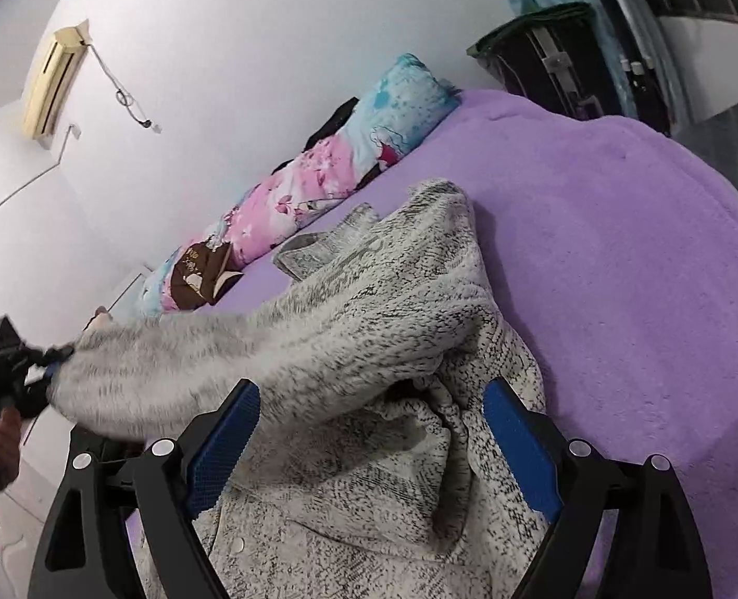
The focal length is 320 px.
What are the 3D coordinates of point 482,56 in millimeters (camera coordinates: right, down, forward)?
(268, -577, 573)

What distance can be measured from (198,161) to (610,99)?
1.603m

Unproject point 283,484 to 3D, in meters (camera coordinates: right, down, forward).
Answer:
(-0.061, 0.130, 0.197)

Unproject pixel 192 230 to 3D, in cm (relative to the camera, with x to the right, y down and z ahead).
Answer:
(-92.5, -36.2, 149.6)

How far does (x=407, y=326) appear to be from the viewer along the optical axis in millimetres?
155

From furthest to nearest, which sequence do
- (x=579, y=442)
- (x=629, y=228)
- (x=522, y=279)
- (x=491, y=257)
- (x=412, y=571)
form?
(x=491, y=257) > (x=522, y=279) > (x=629, y=228) > (x=412, y=571) > (x=579, y=442)

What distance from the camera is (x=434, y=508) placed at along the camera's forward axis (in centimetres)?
12.8

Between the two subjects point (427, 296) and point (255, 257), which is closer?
point (427, 296)

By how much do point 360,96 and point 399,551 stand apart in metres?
1.301

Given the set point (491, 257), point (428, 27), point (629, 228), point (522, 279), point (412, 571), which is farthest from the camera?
point (428, 27)

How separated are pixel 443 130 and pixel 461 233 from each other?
0.587m

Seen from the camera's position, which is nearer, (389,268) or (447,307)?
(447,307)

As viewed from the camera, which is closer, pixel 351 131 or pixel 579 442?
pixel 579 442

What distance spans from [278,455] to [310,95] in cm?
127.2

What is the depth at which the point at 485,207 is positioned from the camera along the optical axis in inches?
12.19

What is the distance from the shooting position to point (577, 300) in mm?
160

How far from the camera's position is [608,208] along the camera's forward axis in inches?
6.86

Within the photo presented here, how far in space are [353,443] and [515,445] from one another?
0.128 metres

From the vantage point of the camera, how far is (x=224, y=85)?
3.450 feet

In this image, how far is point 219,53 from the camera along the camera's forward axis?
95.8 cm

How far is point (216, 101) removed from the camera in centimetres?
109.7

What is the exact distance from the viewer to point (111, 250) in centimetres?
162.8

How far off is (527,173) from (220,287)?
0.995 m
